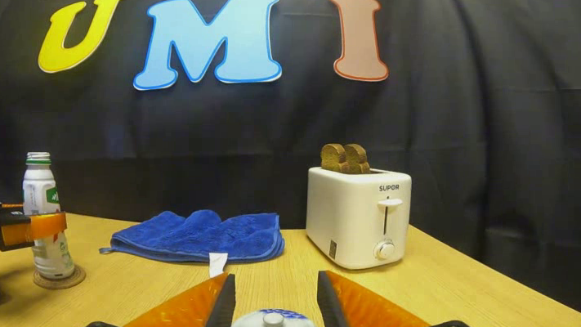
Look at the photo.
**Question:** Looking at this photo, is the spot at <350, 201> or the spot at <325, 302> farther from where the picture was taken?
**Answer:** The spot at <350, 201>, by depth.

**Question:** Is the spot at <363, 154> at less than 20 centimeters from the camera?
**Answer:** no

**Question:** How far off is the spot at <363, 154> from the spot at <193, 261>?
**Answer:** Just about 35.7 centimeters.

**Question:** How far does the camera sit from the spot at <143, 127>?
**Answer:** Around 53.0 centimeters.

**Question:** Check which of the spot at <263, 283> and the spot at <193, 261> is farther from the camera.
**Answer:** Farther: the spot at <193, 261>

